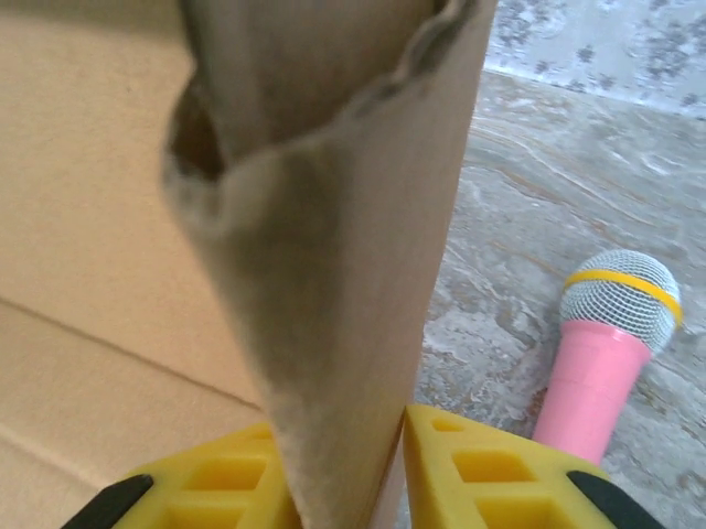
Should the end effector go left or right so it's aligned with the pink toy microphone? Right
Quick check: fingertips to the pink toy microphone, along the approach axis, how far? 9.7cm
